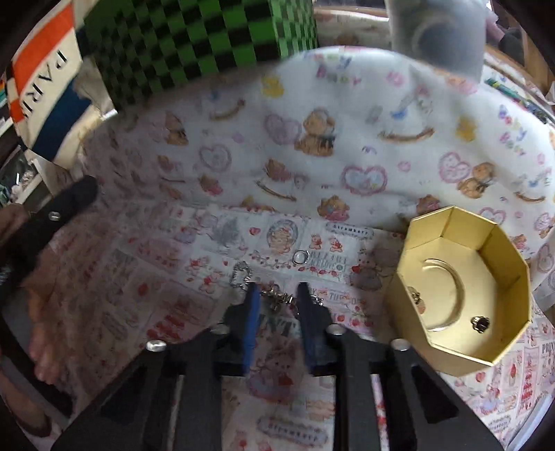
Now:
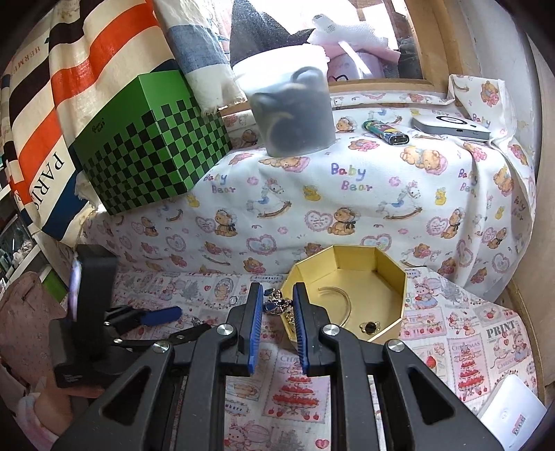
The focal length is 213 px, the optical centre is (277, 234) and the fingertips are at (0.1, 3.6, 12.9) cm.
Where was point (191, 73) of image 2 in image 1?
out of view
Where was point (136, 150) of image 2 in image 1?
out of view
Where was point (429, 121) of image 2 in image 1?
out of view
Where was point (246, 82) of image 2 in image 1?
out of view
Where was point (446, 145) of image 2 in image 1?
out of view
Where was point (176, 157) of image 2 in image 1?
[275, 2]
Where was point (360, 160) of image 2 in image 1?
[523, 117]
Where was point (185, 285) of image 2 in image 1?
[217, 223]
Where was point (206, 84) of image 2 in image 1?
out of view
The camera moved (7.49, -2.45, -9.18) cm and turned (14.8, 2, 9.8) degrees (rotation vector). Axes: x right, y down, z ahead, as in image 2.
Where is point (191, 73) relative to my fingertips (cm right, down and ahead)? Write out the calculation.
Same point in image 1: out of view, so can't triangulate
Estimated depth ~ 16.4 cm
Right of the camera ~ -9.1 cm
Down from the camera ~ -17.0 cm
Offset = (right, down, depth) - fingertips = (-9.1, -17.0, 16.4) - (0.1, 3.6, 12.9) = (-9.2, -20.6, 3.5) cm
Between the fingers? no
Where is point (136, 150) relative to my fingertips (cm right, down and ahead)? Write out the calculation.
Same point in image 1: out of view, so can't triangulate
Estimated depth ~ 17.1 cm
Right of the camera ~ -14.5 cm
Down from the camera ~ -8.6 cm
Offset = (right, down, depth) - fingertips = (-14.5, -8.6, 17.1) - (0.1, 3.6, 12.9) = (-14.6, -12.2, 4.2) cm
Between the fingers? no
